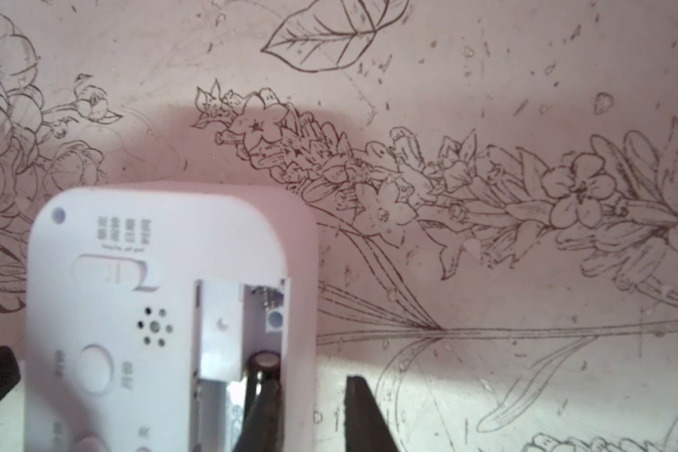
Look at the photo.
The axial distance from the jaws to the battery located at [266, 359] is 0.3 inches.
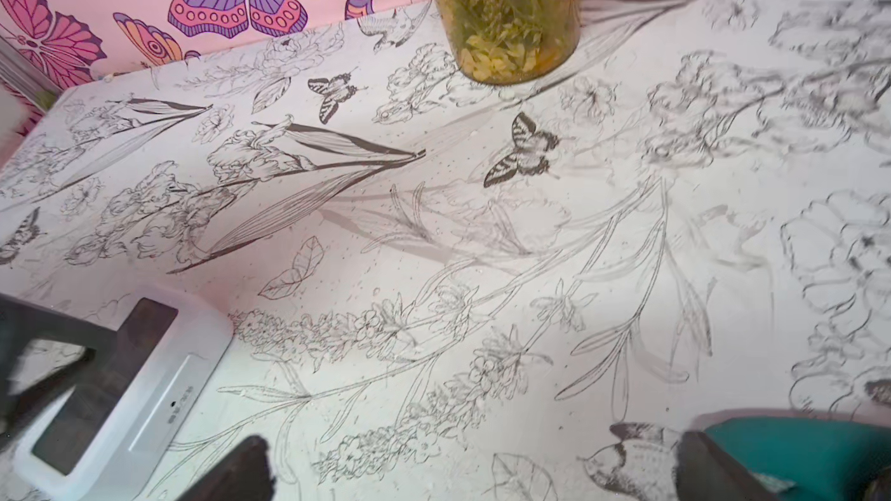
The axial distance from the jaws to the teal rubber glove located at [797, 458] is 3.2 inches.
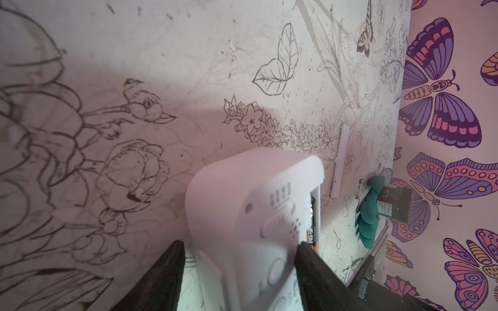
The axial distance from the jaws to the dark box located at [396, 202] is 8.4 inches.
